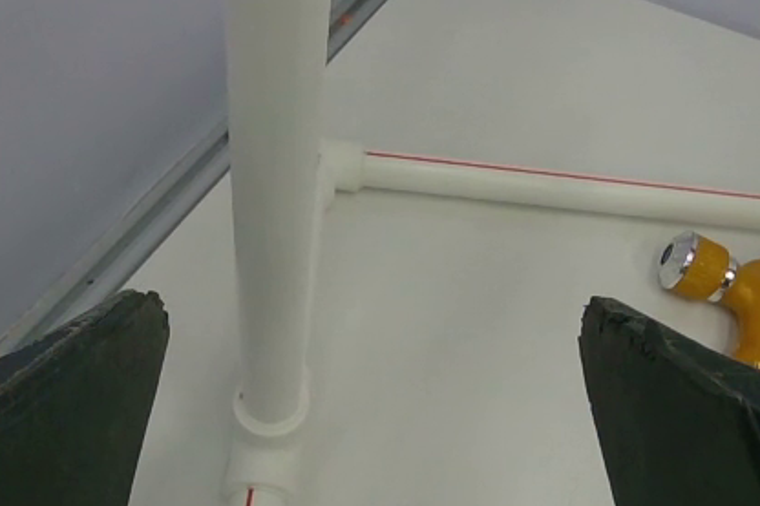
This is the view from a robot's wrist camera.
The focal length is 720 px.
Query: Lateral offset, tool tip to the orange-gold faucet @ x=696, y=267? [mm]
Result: Maybe 187 mm right.
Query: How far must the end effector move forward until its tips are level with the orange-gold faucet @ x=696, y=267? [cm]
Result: It's 16.8 cm.
